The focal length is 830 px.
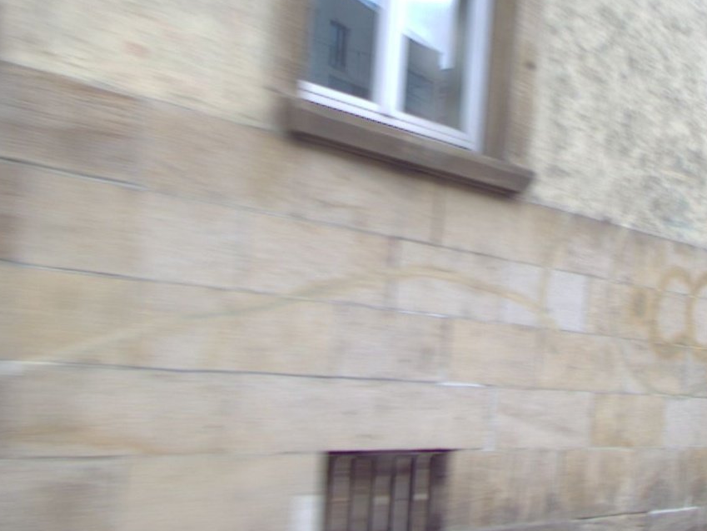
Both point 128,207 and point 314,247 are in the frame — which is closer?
point 128,207

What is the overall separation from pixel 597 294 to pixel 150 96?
2.66 meters

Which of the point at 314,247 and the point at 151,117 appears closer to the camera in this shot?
the point at 151,117

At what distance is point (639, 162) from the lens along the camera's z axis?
15.8ft

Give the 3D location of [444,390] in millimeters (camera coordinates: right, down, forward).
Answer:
(433, 568, 3862)

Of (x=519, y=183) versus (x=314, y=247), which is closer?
(x=314, y=247)

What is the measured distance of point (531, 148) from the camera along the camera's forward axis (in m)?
4.27

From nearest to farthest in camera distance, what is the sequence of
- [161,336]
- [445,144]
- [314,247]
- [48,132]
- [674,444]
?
[48,132] < [161,336] < [314,247] < [445,144] < [674,444]

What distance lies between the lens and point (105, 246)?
2971mm

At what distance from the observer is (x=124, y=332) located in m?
2.99

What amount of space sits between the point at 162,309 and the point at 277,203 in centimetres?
63

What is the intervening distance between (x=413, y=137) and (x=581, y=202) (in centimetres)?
127

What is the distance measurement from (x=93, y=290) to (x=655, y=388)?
340 cm

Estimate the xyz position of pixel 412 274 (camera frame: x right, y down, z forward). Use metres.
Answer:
(0.27, 0.04, 3.77)

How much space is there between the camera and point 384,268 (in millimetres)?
3695

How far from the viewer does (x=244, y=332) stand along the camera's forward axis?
10.7 feet

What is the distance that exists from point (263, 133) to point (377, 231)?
26.3 inches

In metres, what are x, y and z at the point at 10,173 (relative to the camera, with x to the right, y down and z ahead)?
(-1.10, -0.28, 2.79)

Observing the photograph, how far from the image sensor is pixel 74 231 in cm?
290

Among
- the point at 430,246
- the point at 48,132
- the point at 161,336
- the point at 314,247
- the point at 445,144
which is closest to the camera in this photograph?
the point at 48,132

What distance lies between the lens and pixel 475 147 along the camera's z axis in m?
4.33

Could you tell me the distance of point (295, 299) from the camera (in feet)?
11.2

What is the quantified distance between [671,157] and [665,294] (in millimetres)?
808
